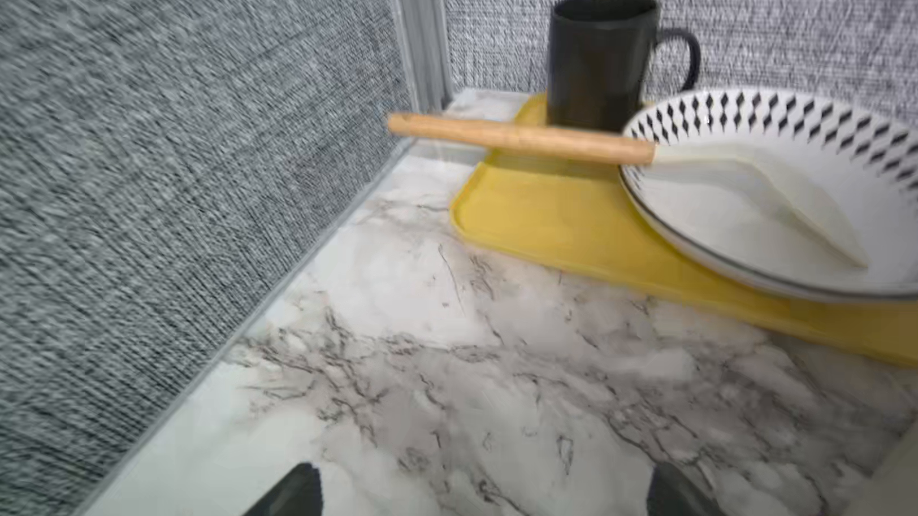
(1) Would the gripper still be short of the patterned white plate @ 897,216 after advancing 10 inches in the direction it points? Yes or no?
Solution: no
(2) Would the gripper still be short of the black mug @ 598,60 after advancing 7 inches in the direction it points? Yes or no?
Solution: yes
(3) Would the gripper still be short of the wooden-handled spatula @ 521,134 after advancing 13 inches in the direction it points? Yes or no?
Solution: no
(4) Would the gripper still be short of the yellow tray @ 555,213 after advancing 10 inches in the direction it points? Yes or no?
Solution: no
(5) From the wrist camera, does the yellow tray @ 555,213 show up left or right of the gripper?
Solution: right
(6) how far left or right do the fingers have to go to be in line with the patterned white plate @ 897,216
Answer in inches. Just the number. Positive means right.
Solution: 10.0
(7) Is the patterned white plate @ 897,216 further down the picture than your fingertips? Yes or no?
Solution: no
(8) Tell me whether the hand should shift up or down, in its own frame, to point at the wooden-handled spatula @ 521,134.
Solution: up
